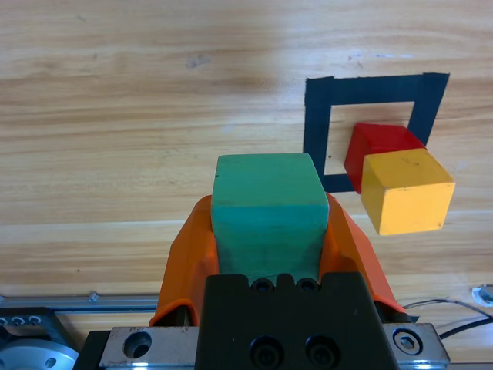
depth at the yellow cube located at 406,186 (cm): 17.5
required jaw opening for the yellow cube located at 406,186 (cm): 5.6
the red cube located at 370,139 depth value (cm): 21.6
